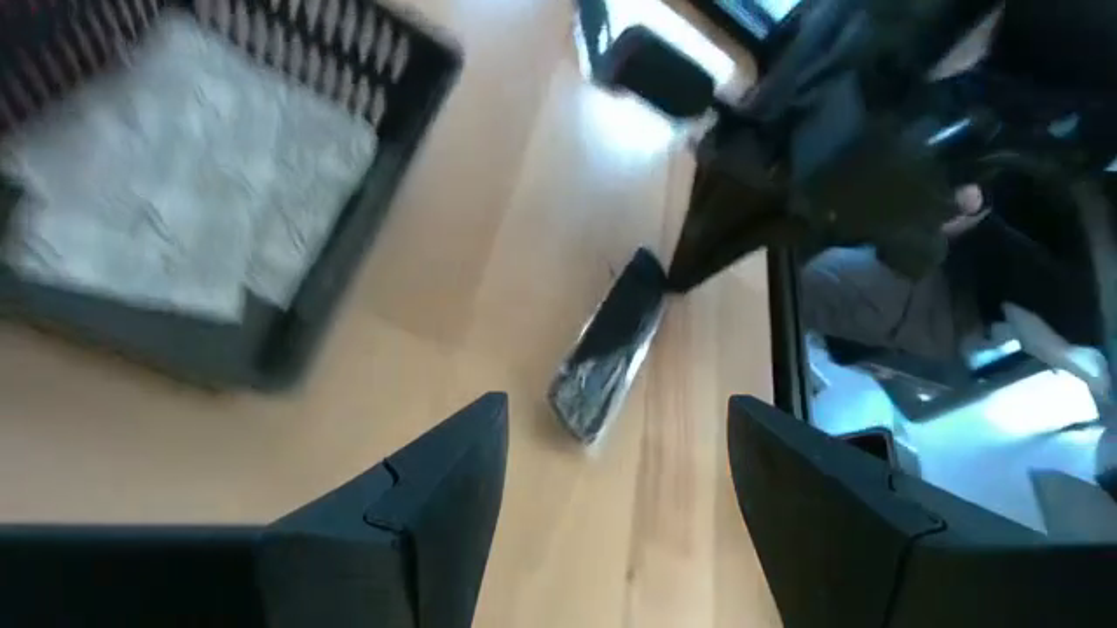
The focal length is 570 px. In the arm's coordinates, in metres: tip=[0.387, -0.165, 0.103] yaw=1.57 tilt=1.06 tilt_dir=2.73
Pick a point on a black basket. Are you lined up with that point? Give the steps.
Black basket: pixel (63, 37)
Where the gripper would land if lowered vertically: (401, 527)
Error right in the picture: about -0.135 m
Error up in the picture: about 0.118 m
Picture right, in the arm's axes = (cos(yaw), sin(yaw)) = (cos(1.57), sin(1.57)) = (0.001, 1.000)
Picture up, in the arm's axes = (-sin(yaw), cos(yaw)) = (-1.000, 0.001)
Move = error right * picture right + error up * picture up = -0.135 * (0.001, 1.000) + 0.118 * (-1.000, 0.001) = (-0.118, -0.135) m
Goal = tip + move = (0.387, -0.165) + (-0.118, -0.135) = (0.269, -0.300) m
Length of the move = sqrt((-0.118)^2 + (-0.135)^2) = 0.179 m
Lined up (within 0.02 m)? 0.179 >= 0.02, so no
